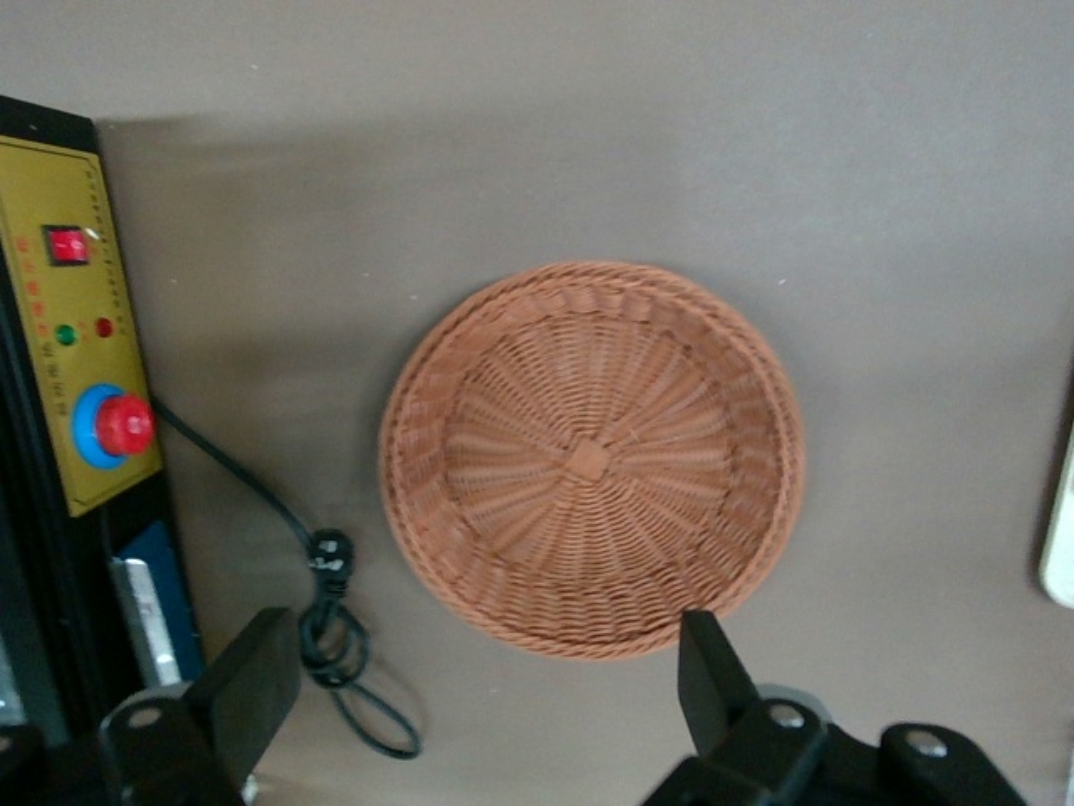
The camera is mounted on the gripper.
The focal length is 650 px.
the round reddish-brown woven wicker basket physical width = 29.2 cm
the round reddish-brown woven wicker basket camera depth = 49.4 cm
